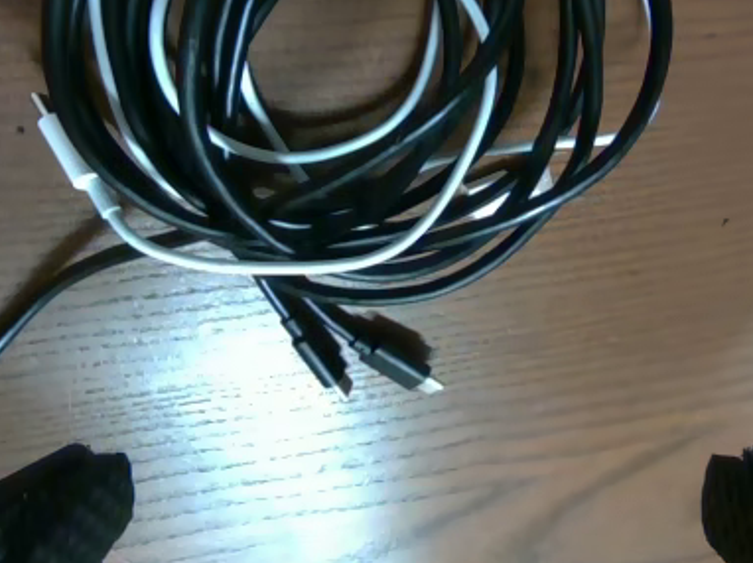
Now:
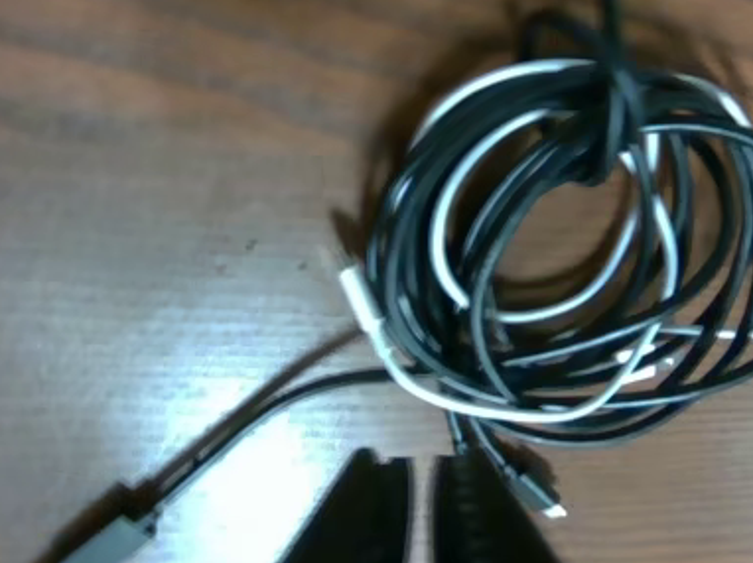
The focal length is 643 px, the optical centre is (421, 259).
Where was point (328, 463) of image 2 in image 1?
[139, 363]
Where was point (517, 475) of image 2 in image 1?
[371, 350]
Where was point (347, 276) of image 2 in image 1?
[45, 126]
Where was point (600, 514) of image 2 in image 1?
[498, 385]
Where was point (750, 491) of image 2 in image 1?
[682, 338]
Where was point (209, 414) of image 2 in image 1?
out of view
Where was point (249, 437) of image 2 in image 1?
[26, 344]
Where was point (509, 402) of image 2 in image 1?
[284, 255]
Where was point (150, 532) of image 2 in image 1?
out of view
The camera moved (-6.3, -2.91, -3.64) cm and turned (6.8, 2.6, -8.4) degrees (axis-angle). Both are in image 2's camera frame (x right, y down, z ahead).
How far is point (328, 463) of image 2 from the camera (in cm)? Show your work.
Same point in image 1: (139, 363)
Lens distortion: small
Corrected for the turn = (139, 363) rotated by (-6.8, -2.6, 8.4) degrees = (78, 399)
Disparity in x = 78 - 328 = -250 px
Pixels from centre = 78 - 421 = -343 px
Depth = (focal length · move right - pixels from centre · move ahead) / disparity = (643 · (-6.3) - (-343) · (-3.64)) / (-250) = (-4050.9 - 1248.52) / (-250) = -5299.42 / (-250) = 21.2 cm
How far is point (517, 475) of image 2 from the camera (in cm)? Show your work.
Same point in image 1: (371, 350)
Lens distortion: small
Corrected for the turn = (371, 350) rotated by (-6.8, -2.6, 8.4) degrees = (321, 419)
Disparity in x = 321 - 517 = -196 px
Pixels from centre = 321 - 421 = -100 px
Depth = (focal length · move right - pixels from centre · move ahead) / disparity = (643 · (-6.3) - (-100) · (-3.64)) / (-196) = (-4050.9 - 364) / (-196) = -4414.9 / (-196) = 22.5 cm
